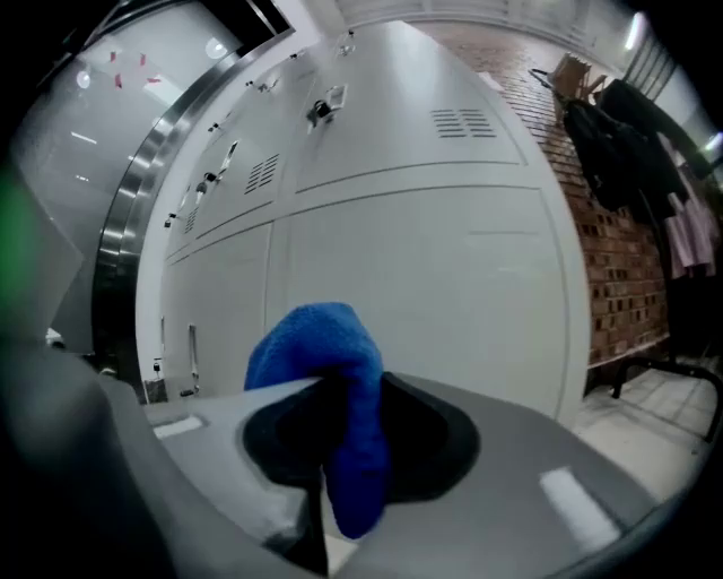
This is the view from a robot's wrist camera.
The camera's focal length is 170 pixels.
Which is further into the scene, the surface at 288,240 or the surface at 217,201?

The surface at 217,201

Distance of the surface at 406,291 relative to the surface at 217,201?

~39.2cm

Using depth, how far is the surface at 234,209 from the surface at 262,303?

~18.3cm

